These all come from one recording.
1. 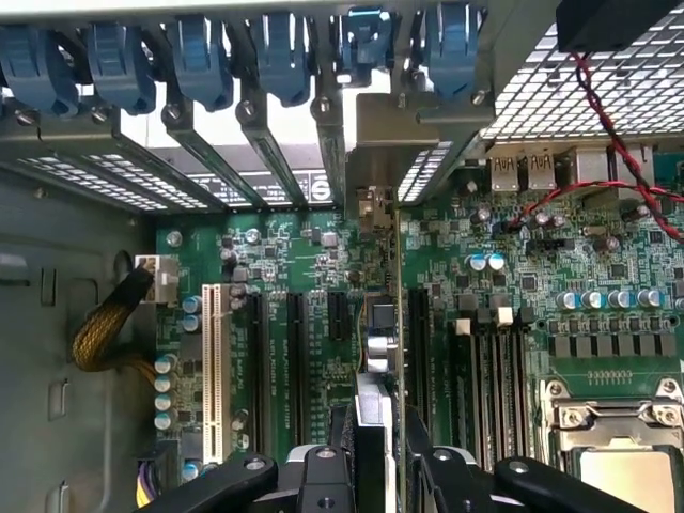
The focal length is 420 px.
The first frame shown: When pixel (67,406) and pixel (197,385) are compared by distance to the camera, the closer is pixel (67,406).
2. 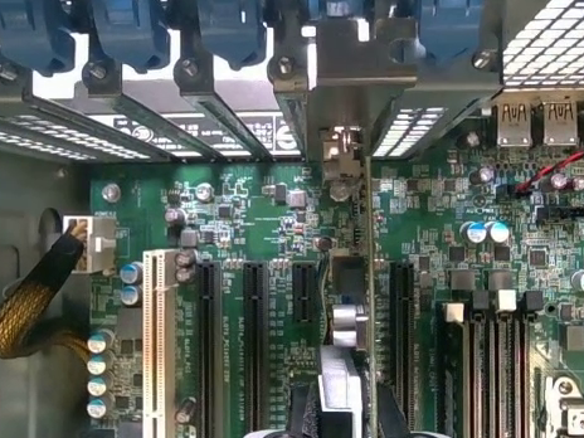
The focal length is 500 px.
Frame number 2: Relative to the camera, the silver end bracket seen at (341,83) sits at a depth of 10.3 cm.
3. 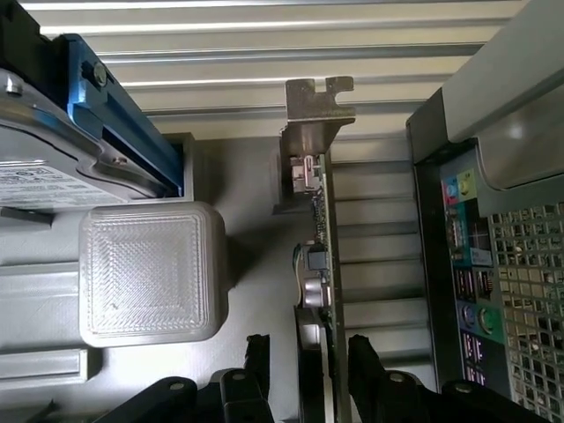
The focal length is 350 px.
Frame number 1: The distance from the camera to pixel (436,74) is 10.1 cm.
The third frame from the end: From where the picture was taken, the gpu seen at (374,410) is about 12.1 cm away.
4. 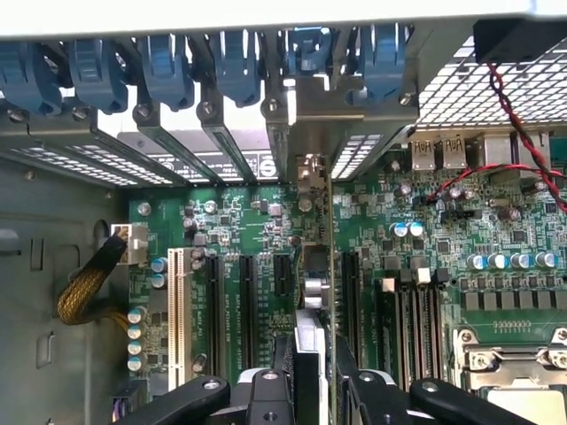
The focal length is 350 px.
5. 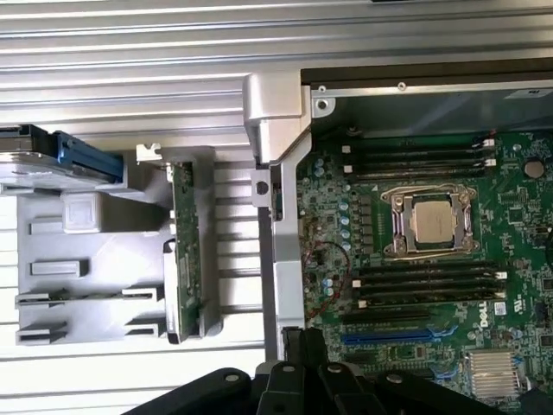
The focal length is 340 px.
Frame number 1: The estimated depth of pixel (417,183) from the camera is 17.1 cm.
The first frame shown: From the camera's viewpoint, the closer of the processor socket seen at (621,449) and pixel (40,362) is pixel (40,362).
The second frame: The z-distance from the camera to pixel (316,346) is 21.4 cm.
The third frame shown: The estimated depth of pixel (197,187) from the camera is 18.4 cm.
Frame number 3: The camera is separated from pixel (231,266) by 20.9 cm.
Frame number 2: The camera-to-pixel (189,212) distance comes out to 21.8 cm.
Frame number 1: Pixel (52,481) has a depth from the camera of 15.3 cm.
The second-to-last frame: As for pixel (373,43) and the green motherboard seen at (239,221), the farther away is the green motherboard seen at (239,221).
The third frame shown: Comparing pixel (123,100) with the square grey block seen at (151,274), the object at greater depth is pixel (123,100).
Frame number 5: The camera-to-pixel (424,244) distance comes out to 35.1 cm.
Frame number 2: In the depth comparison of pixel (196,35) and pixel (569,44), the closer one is pixel (196,35).
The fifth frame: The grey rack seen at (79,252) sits 36.8 cm from the camera.
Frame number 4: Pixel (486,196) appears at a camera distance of 21.3 cm.
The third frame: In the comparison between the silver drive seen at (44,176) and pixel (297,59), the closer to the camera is the silver drive seen at (44,176).
